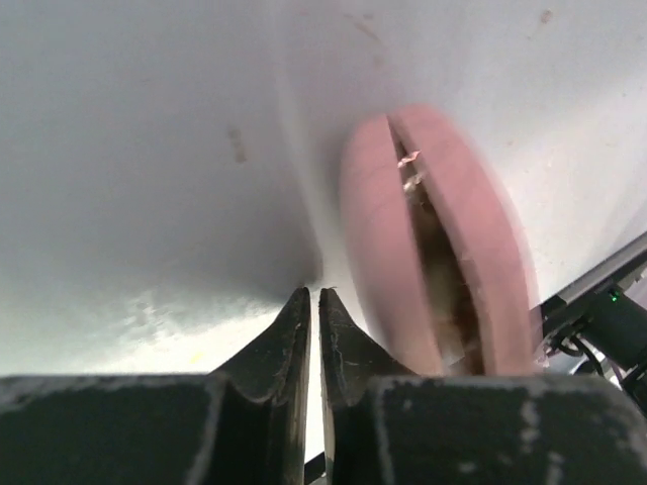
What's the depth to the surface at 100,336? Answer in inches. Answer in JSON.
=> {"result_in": 4.3}
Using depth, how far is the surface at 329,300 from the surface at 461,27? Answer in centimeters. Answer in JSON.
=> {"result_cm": 8.3}
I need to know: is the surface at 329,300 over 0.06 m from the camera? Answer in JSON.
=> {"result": true}
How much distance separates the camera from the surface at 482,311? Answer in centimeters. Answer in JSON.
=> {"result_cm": 10.6}
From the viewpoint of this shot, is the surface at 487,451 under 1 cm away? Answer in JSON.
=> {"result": false}
